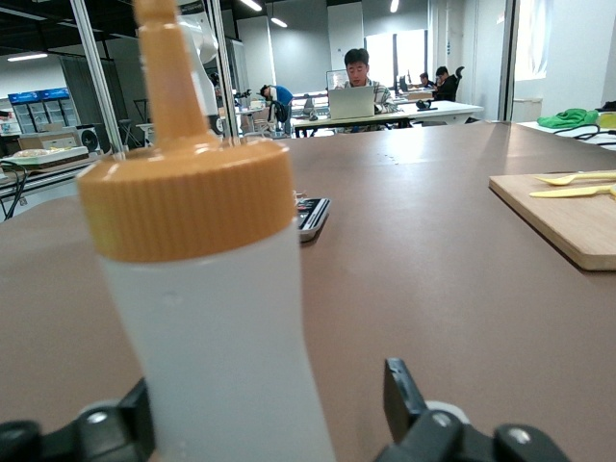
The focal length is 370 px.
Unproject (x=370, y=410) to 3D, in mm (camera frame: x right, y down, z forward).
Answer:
(34, 102, 212)

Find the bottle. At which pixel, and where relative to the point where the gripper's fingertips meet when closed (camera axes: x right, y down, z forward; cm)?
(227,366), offset (-0.9, -2.8, -7.6)

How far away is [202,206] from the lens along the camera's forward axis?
0.074 m

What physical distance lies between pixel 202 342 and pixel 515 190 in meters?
0.563

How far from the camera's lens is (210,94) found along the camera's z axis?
1007mm

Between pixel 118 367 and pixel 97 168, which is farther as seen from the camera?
pixel 118 367

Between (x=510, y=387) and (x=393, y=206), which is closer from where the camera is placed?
(x=510, y=387)

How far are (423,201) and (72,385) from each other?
1.631ft

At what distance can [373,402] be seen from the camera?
0.713 ft

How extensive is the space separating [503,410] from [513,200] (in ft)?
1.246

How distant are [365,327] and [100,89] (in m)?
1.868

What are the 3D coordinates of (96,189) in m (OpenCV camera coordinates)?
(-0.042, -0.009, 0.073)

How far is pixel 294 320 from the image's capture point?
10.2 centimetres

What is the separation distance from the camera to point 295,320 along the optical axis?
0.102 m

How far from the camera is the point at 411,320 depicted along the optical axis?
0.955ft

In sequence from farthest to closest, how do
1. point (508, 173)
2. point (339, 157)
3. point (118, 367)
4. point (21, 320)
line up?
point (339, 157), point (508, 173), point (21, 320), point (118, 367)

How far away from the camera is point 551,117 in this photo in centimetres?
138.9

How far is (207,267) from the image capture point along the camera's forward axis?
0.078 m

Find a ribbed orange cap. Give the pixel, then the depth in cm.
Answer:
(189, 198), 7.2 cm
